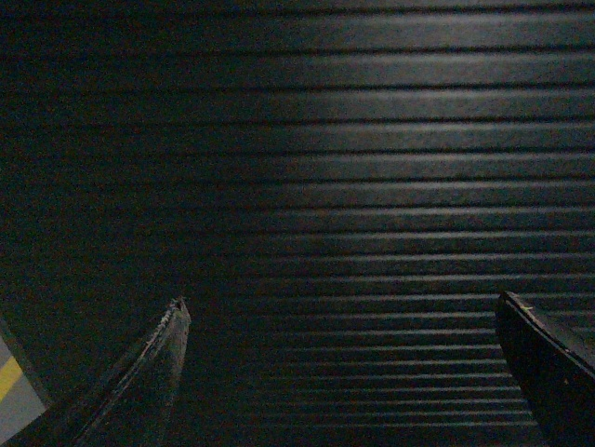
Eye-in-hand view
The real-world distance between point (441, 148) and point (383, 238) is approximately 84 mm.
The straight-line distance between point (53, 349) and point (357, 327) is 292 mm.
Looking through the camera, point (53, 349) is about 356 mm away.
